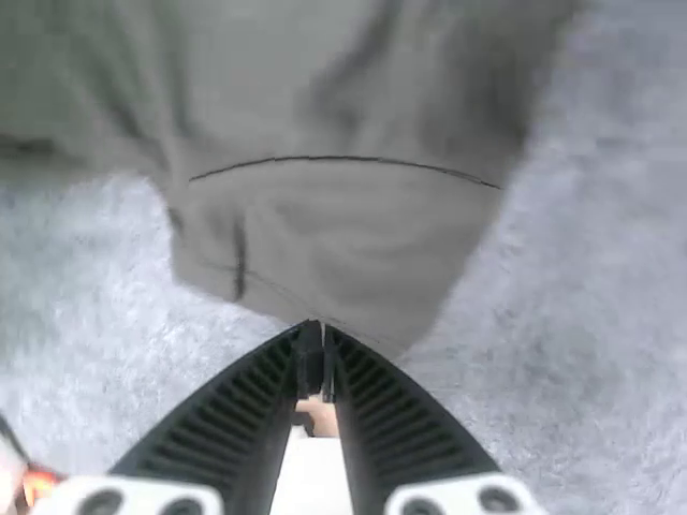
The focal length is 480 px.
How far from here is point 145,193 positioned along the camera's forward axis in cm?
21.2

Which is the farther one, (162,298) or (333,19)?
(162,298)

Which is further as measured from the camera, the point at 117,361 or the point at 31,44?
the point at 117,361

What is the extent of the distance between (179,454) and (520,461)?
222 millimetres

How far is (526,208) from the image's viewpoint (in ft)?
0.69

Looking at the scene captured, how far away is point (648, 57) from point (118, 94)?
0.21m

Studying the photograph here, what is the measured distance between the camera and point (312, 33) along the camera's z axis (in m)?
0.19

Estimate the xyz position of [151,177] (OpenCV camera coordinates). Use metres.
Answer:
(-0.087, -0.035, 0.209)

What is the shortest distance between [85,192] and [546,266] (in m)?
0.21

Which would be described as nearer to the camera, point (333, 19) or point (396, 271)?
point (333, 19)

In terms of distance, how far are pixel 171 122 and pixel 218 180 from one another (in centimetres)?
2.9

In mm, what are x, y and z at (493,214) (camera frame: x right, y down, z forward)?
(61, -19, 211)

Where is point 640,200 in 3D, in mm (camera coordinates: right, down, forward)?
(121, -25, 205)

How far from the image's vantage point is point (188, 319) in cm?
23.5

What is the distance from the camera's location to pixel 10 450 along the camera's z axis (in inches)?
9.99

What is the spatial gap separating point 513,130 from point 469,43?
38 mm

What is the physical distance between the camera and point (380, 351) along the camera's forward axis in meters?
0.24

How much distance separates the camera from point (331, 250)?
0.720ft

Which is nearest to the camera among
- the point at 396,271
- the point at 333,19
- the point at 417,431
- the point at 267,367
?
the point at 417,431

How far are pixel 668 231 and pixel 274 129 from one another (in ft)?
0.57

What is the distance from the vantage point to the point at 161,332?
0.24m

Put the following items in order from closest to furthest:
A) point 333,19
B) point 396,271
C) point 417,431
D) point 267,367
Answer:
point 417,431 → point 267,367 → point 333,19 → point 396,271

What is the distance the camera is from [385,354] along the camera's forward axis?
0.787 feet
